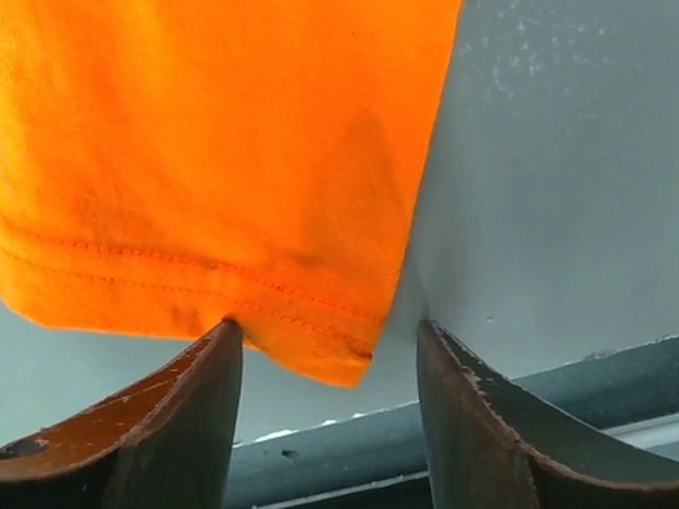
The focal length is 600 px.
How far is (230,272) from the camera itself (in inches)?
5.57

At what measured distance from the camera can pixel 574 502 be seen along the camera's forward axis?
5.2cm

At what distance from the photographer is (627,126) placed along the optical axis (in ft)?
0.413

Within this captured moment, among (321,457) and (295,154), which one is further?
(321,457)

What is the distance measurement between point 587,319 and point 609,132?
0.046 meters

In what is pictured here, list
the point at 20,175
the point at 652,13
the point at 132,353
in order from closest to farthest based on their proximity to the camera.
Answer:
the point at 652,13
the point at 20,175
the point at 132,353

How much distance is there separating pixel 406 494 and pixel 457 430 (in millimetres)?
90

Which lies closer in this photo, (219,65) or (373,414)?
(219,65)

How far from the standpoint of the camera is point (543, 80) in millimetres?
124

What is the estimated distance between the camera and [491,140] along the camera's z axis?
13.0 centimetres

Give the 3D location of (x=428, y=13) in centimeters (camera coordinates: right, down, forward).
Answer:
(1.8, -4.8, 11.8)

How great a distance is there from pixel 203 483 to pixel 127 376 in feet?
0.231

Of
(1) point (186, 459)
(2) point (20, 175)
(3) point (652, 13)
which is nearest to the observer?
(1) point (186, 459)

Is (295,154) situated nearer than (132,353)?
Yes

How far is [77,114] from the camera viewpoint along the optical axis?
130 mm

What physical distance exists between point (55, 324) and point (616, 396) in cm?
14.6

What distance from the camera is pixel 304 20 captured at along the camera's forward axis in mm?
120

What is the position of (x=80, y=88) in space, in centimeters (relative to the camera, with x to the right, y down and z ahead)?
(-5.5, -3.5, 12.7)

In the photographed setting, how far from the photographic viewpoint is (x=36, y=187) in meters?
0.137

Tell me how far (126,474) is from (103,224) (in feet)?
0.280

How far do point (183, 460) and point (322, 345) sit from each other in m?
0.060

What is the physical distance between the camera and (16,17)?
4.85 inches

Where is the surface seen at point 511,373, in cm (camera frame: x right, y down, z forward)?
(4.4, 3.0, 15.3)
